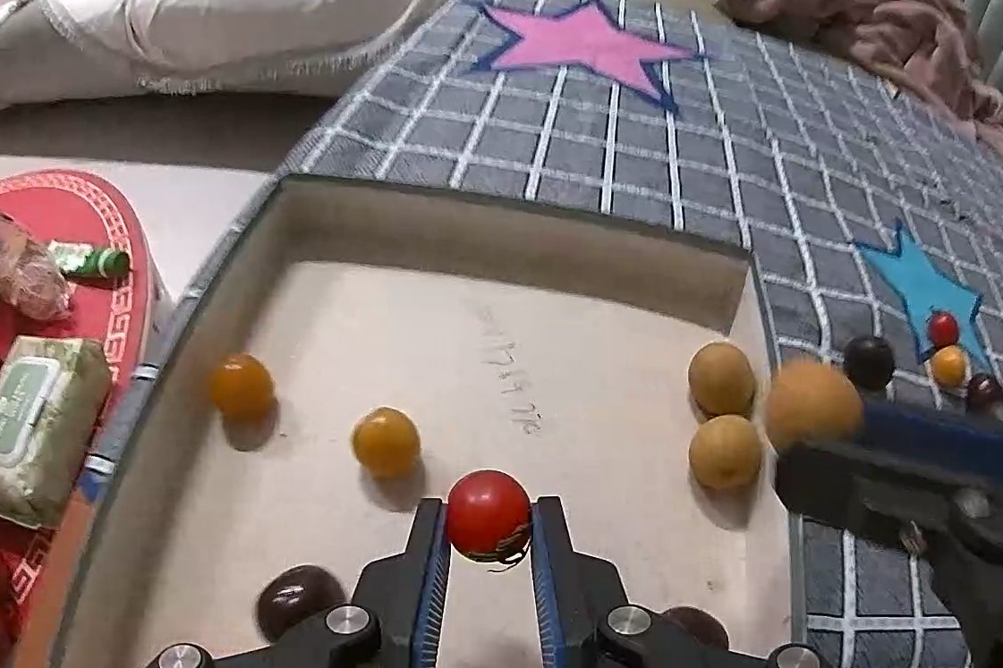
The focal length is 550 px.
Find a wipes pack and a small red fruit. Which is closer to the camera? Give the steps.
Wipes pack: at (36, 428), depth ≈ 31.2 cm
Small red fruit: at (488, 515), depth ≈ 11.4 cm
Depths: 11.4 < 31.2
Closer to the camera: small red fruit
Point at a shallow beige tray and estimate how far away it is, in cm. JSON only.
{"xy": [513, 227], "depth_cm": 22.5}
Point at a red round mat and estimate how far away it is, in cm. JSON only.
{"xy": [74, 227], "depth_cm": 51.1}
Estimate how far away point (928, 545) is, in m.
0.07
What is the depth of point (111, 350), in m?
0.42
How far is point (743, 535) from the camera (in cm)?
17.7
